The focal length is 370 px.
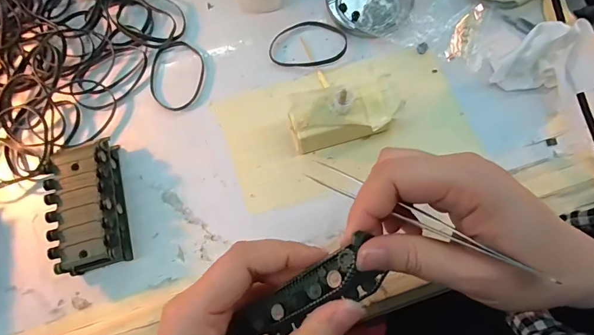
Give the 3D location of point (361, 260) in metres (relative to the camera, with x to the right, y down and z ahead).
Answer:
(0.030, 0.043, 0.172)

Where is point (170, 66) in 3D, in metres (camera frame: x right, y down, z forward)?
(-0.114, -0.091, 0.338)

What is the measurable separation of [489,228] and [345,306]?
0.08 m

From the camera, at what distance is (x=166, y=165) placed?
309mm

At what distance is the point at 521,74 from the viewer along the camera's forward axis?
30.5 centimetres

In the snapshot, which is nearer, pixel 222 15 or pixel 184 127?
pixel 184 127

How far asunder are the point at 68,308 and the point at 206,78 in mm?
210

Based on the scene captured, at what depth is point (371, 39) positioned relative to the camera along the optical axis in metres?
0.33

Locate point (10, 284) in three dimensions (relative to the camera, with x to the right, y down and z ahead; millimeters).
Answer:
(-216, 89, 286)

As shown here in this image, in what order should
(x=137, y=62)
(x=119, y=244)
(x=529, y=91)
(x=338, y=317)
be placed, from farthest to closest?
(x=137, y=62)
(x=529, y=91)
(x=119, y=244)
(x=338, y=317)

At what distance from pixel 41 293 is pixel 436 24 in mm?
385

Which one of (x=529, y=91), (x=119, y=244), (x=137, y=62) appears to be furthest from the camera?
(x=137, y=62)

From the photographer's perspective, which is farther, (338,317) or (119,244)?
(119,244)

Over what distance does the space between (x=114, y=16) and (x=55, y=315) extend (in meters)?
0.26

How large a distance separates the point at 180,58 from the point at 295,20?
0.365ft

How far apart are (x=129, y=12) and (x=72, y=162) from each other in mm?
170

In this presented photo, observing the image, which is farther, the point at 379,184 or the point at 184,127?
the point at 184,127

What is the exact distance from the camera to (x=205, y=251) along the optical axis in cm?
28.2

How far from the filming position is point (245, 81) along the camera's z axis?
0.33 metres

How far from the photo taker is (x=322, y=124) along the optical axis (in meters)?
0.27

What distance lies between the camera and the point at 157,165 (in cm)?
30.9

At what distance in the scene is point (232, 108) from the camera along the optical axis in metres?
0.32

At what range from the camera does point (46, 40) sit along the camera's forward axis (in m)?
0.34
